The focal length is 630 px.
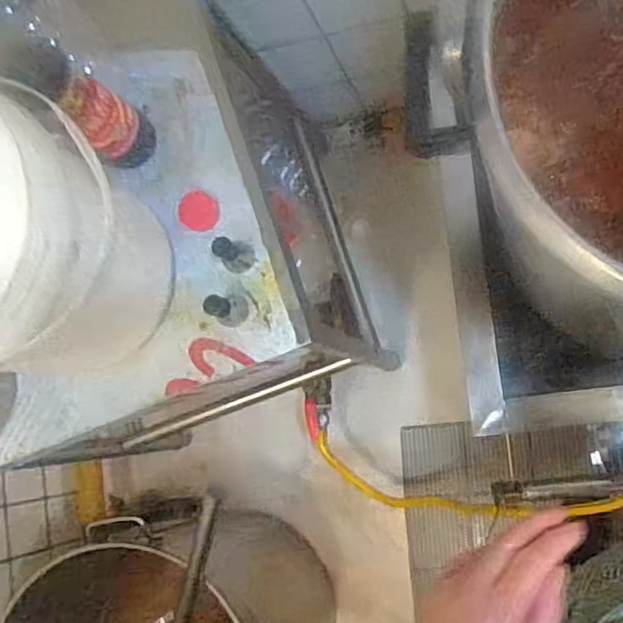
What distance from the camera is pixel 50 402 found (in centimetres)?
75.5

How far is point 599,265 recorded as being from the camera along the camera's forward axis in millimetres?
454

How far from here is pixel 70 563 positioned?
4.056 ft

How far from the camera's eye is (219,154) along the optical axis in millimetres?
730

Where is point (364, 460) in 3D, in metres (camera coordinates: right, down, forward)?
(0.116, 0.321, 1.319)

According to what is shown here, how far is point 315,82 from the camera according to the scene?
4.239ft

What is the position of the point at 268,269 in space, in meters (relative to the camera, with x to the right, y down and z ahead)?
(-0.041, -0.040, 0.680)

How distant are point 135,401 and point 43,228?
0.278m

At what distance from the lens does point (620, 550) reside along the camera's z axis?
1.045 m

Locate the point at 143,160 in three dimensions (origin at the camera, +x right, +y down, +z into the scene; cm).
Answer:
(-17.2, -15.6, 73.3)

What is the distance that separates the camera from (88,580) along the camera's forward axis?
1.274m

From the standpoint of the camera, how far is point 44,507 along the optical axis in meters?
1.428

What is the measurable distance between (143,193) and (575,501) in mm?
753

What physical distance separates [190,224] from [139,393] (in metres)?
0.201

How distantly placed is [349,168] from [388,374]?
1.499ft

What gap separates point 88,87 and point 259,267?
0.719ft

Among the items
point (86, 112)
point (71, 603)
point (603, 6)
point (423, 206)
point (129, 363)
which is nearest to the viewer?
point (603, 6)

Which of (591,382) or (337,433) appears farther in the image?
(337,433)

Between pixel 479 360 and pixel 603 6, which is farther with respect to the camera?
pixel 479 360

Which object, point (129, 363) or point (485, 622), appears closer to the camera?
point (485, 622)

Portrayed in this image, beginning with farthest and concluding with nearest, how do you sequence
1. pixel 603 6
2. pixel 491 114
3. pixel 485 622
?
pixel 603 6 → pixel 491 114 → pixel 485 622

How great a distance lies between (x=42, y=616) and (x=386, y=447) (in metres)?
0.712

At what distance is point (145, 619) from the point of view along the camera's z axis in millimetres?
1345
